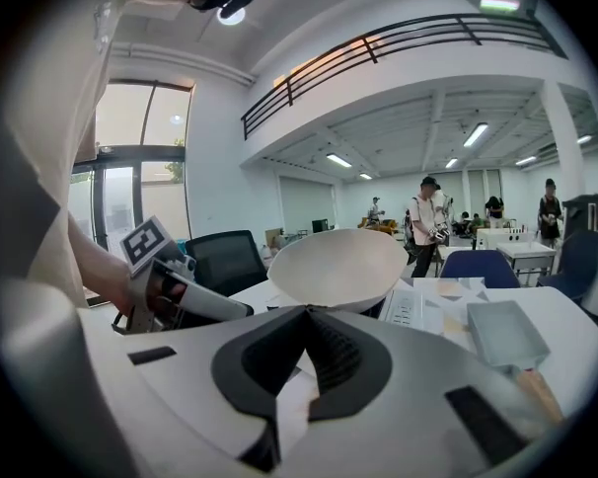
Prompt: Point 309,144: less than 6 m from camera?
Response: yep

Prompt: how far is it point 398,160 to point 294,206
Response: 3.55 m

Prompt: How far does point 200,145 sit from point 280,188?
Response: 2.25 m

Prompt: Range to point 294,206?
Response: 4.45 m

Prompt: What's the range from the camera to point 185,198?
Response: 2.59 m

